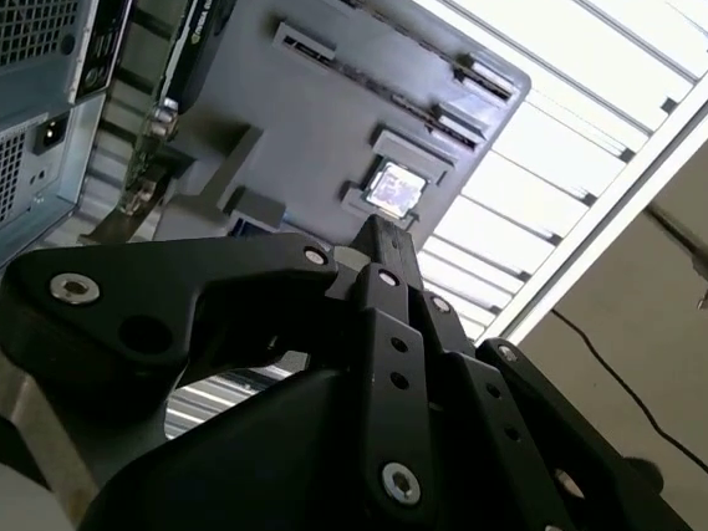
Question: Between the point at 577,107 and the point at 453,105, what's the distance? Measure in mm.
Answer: 87

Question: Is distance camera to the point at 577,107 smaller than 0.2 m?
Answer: No.

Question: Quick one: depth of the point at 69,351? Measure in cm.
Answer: 6.5

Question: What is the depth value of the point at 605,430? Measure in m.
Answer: 1.662

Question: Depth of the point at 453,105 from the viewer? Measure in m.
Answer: 0.322

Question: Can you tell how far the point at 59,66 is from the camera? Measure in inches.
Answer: 9.8

